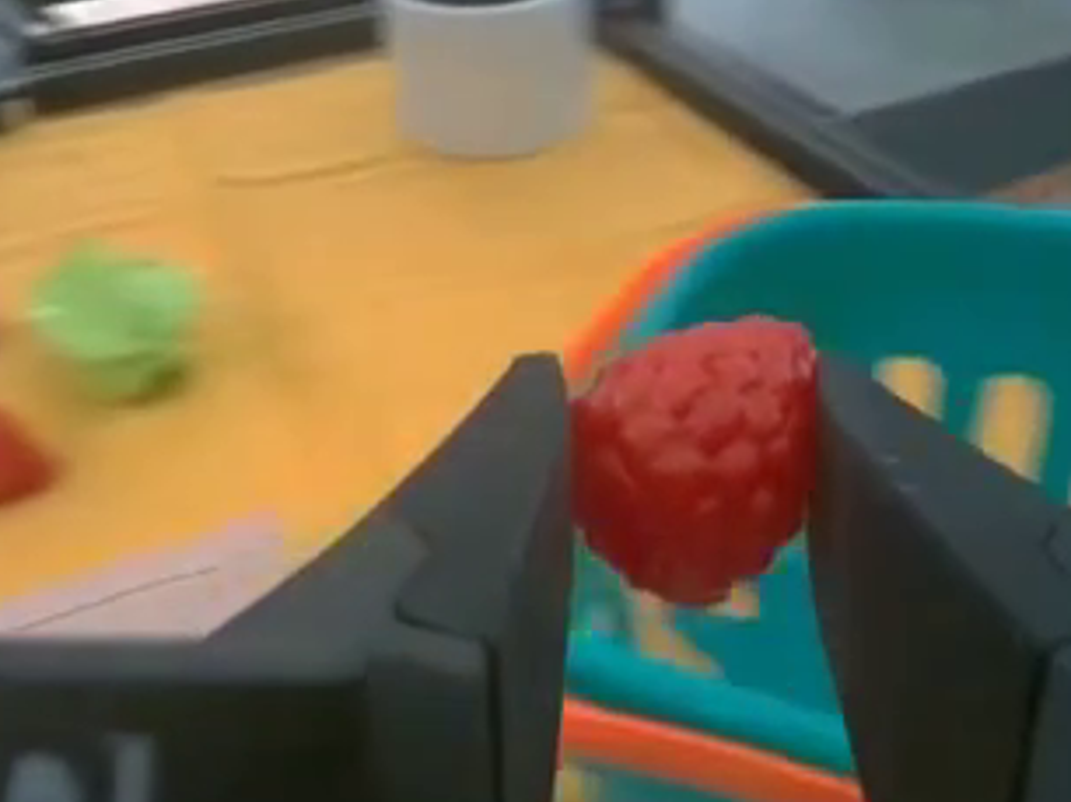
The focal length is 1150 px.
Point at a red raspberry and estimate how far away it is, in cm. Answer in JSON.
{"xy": [694, 457], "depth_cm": 9.6}
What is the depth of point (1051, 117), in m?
2.452
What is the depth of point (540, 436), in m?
0.089
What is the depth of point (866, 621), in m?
0.079
